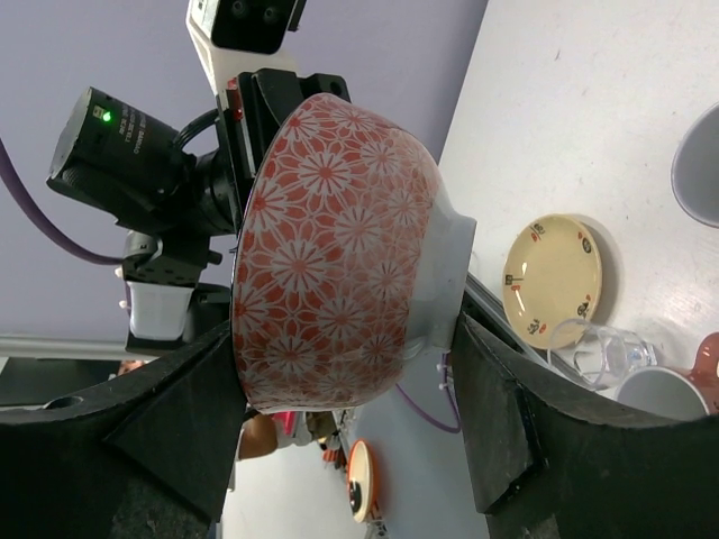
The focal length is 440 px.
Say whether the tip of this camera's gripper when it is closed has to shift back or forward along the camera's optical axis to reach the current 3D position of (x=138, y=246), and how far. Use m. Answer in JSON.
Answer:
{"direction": "forward", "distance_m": 0.166}

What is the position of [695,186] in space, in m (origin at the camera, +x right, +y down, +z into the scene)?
(0.207, -0.051, 0.275)

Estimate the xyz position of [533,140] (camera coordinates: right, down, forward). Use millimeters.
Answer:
(214, -164, 570)

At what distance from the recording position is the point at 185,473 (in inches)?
3.57

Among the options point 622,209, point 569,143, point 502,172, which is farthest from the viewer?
point 502,172

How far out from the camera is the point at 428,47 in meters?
0.746

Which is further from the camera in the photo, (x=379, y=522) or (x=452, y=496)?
(x=379, y=522)

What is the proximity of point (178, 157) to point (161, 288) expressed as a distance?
0.526 ft

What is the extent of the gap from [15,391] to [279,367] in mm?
969

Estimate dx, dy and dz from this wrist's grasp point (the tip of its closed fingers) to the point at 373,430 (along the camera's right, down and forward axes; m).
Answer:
(0.016, 0.336, 0.803)

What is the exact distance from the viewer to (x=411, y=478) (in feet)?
2.521

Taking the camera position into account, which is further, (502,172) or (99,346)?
(99,346)

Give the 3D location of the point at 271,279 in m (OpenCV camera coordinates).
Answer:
(-0.024, 0.003, 0.110)

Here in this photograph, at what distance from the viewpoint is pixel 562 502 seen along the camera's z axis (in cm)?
6.3

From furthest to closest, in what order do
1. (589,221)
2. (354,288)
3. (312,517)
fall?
(312,517) > (589,221) > (354,288)

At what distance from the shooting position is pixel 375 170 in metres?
0.119

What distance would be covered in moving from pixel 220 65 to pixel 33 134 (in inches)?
22.78

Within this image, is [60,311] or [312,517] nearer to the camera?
[60,311]

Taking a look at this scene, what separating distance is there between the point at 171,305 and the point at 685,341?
18.30 inches

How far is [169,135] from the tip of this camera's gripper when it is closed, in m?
0.187

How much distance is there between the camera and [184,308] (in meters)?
0.458

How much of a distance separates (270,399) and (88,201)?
209mm

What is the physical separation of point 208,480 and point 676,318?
0.402 metres

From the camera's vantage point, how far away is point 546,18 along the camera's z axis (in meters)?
0.572

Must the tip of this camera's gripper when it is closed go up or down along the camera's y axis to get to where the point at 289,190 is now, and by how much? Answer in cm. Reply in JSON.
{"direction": "up", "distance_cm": 3.8}

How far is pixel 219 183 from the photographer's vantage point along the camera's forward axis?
0.835ft

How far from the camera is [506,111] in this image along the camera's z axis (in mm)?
631
